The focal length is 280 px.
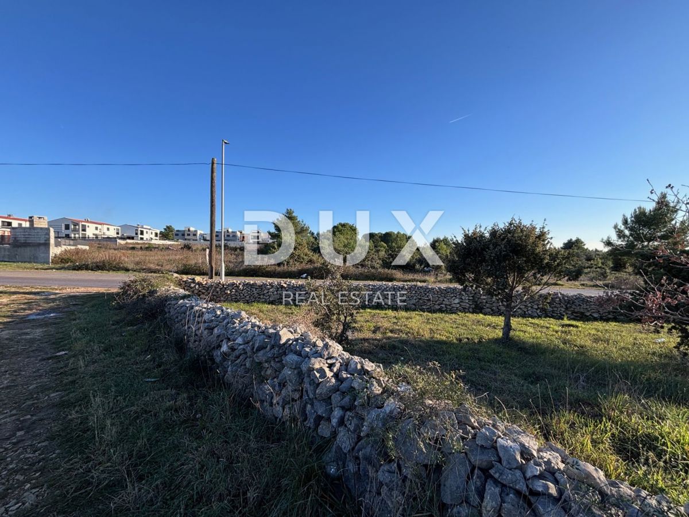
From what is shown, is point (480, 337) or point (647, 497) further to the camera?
point (480, 337)

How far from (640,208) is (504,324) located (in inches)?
874

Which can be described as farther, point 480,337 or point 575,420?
point 480,337

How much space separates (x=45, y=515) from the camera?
6.30 ft

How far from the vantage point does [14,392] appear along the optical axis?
3.53 metres

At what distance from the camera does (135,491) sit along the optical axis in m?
2.02

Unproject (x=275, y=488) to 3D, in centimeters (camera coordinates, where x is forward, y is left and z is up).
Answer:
(211, 52, -173)

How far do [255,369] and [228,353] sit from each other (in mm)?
833

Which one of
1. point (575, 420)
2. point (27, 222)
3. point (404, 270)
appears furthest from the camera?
point (27, 222)

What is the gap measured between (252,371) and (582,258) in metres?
9.05

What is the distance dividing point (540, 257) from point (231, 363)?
7222 millimetres

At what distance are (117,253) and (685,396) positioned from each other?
1153 inches

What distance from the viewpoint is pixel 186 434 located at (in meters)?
2.72

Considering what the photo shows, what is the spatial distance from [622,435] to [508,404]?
1.07 metres

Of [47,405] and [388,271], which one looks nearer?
[47,405]

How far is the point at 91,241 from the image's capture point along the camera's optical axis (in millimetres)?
45875

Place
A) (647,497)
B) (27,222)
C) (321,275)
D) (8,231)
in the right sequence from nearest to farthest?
(647,497), (321,275), (8,231), (27,222)

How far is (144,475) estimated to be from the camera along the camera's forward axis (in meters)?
2.27

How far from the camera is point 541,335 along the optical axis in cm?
820

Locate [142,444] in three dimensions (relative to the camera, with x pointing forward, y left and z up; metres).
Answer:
(2.53, 1.82, -1.68)

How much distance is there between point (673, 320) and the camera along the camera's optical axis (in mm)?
3672

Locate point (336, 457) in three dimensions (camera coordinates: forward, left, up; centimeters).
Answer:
(224, 7, -159)

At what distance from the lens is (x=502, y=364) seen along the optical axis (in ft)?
18.3
